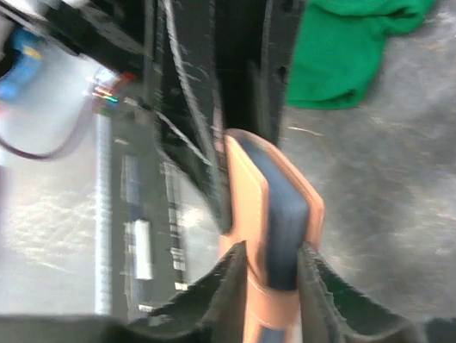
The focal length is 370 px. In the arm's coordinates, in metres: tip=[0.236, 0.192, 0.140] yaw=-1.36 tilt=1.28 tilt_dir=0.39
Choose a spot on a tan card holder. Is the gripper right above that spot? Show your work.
Tan card holder: at (271, 310)
Going straight down, the gripper lands at: (272, 249)
Offset right in the picture ≈ -0.009 m
Offset up in the picture ≈ -0.022 m
Picture right, in the arm's axes = (cos(yaw), sin(yaw)) = (cos(-1.36), sin(-1.36)) = (0.209, -0.978)
Picture up, in the arm's axes = (-sin(yaw), cos(yaw)) = (0.978, 0.209)
Move = offset right · picture right + offset up · picture up = -0.009 · (0.209, -0.978) + (-0.022) · (0.978, 0.209) = (-0.023, 0.004) m
New position = tip + move = (0.236, 0.192) + (-0.023, 0.004) = (0.213, 0.196) m
Length of the move = √((-0.023)² + 0.004²) = 0.023 m
Lined up (within 0.02 m)? 0.023 ≥ 0.02, so no
